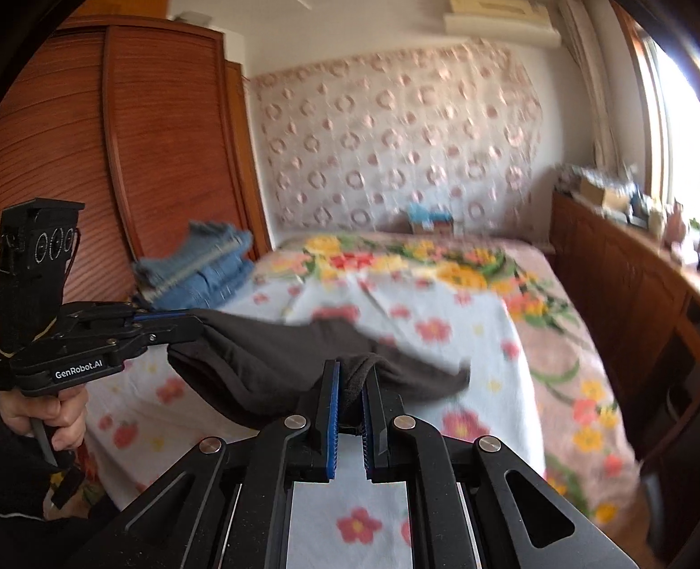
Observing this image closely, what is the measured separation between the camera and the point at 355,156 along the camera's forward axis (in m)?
2.162

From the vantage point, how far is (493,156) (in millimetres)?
1860

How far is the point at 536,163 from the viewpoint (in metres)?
1.767

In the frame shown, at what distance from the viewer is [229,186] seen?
54.64 inches

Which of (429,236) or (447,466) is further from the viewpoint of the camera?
(429,236)

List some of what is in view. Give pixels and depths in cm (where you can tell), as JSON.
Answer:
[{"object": "wooden wardrobe", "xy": [127, 150], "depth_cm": 74.8}, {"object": "pants", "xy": [395, 352]}]

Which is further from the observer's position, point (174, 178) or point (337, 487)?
point (174, 178)

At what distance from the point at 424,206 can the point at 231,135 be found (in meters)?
1.525

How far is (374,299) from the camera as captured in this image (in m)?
0.679

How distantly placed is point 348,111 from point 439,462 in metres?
2.404

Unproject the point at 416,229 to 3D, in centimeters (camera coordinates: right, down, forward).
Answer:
(49.2, -41.5, 209.9)

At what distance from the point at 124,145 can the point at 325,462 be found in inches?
47.37

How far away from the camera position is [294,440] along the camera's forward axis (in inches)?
2.93

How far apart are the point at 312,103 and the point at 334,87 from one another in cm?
22.8

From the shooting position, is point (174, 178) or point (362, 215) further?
point (362, 215)

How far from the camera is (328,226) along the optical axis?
2.489 metres

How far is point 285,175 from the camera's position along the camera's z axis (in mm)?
2377

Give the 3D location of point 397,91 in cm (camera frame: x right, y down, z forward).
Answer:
(36.6, -149.0, 183.6)
